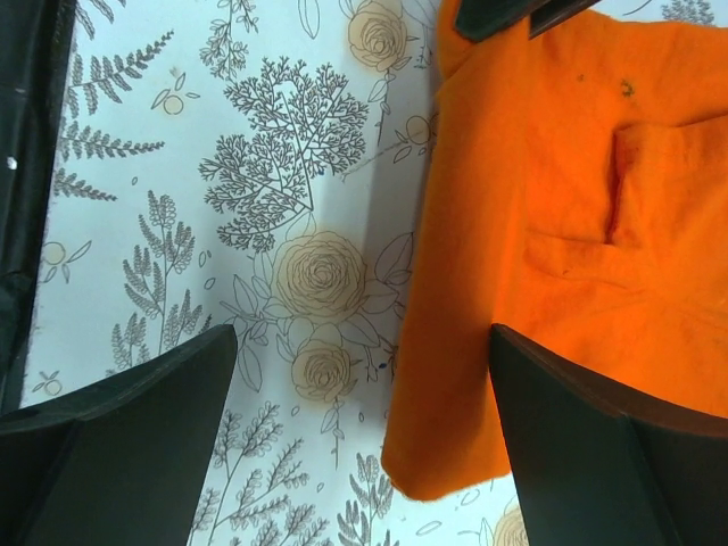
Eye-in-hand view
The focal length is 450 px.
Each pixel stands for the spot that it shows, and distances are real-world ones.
| d(the spot at <502, 92>, the spot at <366, 274>) | 9.2cm |
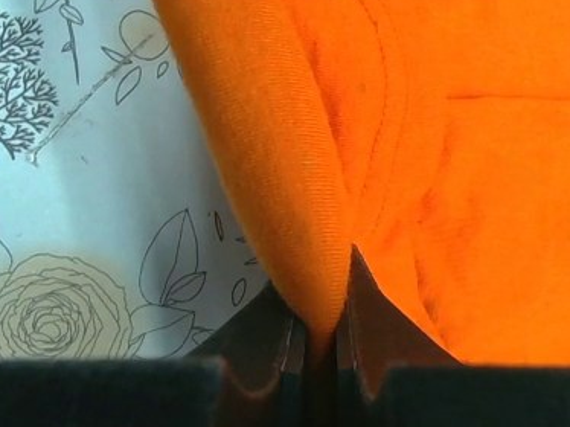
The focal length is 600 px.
| d(the spot at <430, 110>, the spot at <363, 282>) | 6.5cm |
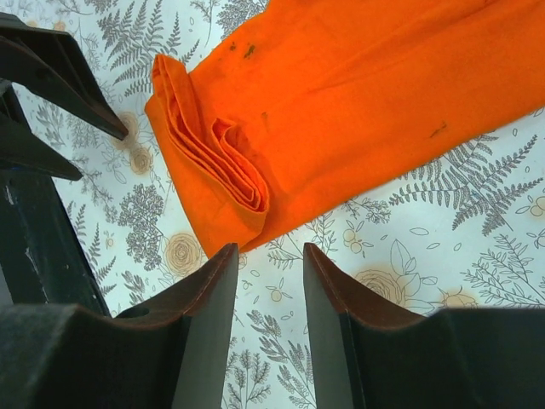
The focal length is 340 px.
| d(the spot at <454, 397>, the spot at <106, 136>) | 38.9cm |
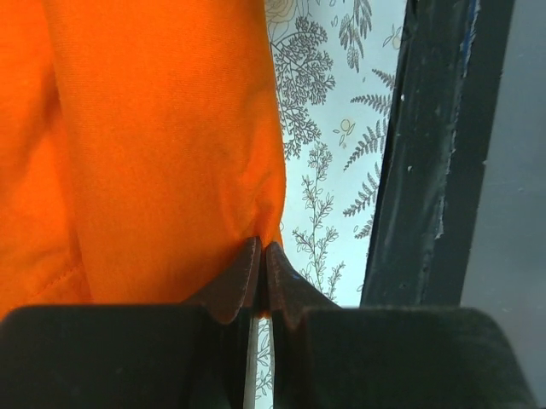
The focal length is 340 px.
| d(the spot at <456, 167>, the spot at <367, 290>) | 13.1cm |
